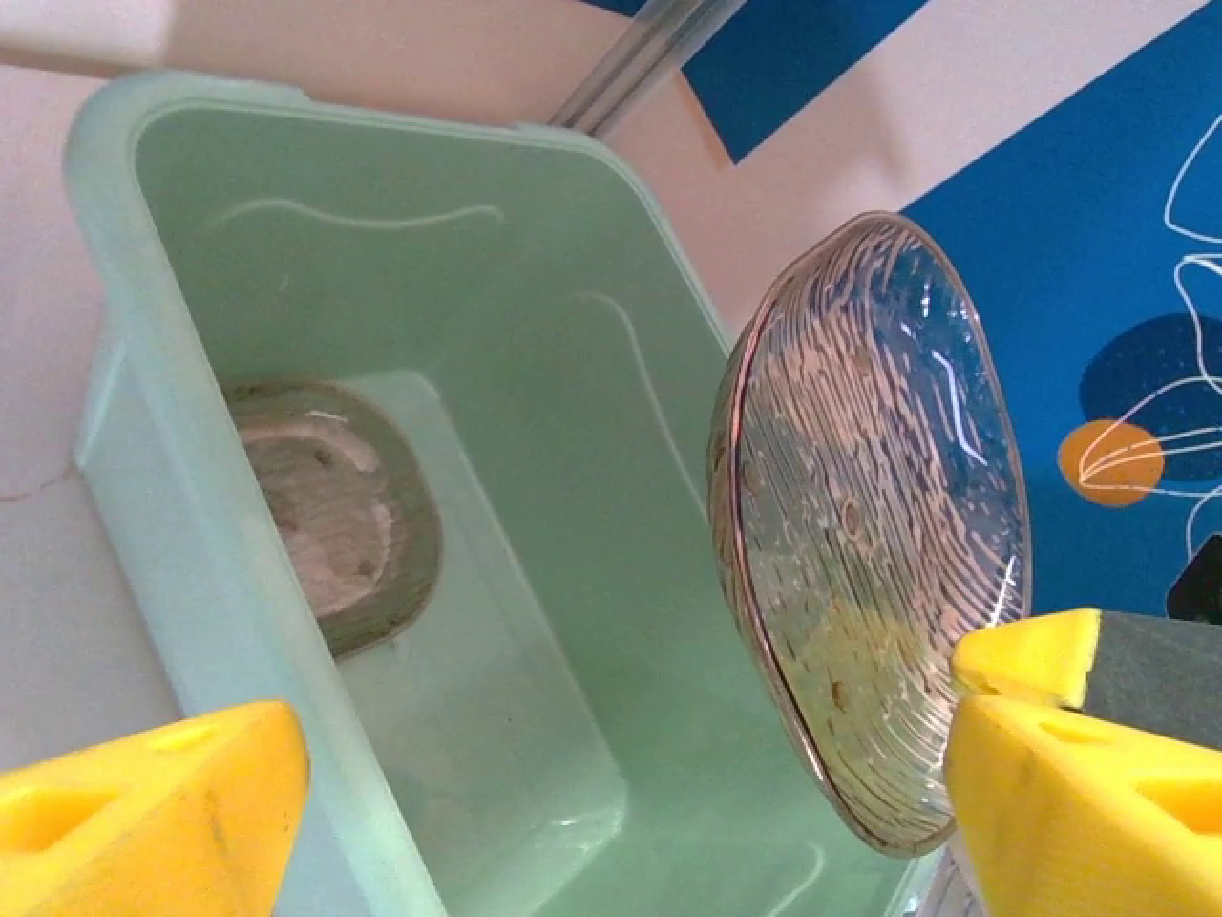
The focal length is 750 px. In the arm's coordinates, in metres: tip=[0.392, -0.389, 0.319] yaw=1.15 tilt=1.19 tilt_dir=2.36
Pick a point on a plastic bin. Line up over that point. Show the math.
Plastic bin: pixel (562, 746)
Going straight down, the gripper lands at: (103, 895)
Offset right in the picture ≈ 0.208 m
Offset up in the picture ≈ 0.086 m
Picture right, in the arm's axes = (cos(yaw), sin(yaw)) = (cos(1.15), sin(1.15)) = (0.408, 0.913)
Picture up, in the arm's axes = (-sin(yaw), cos(yaw)) = (-0.913, 0.408)
Move = offset right × picture right + offset up × picture up = 0.208 × (0.408, 0.913) + 0.086 × (-0.913, 0.408) = (0.006, 0.225) m
Target = tip + move = (0.392, -0.389) + (0.006, 0.225) = (0.398, -0.164) m
Distance to move = √(0.006² + 0.225²) = 0.225 m
Lined up to begin with (within 0.02 m)? 0.225 ≥ 0.02, so no
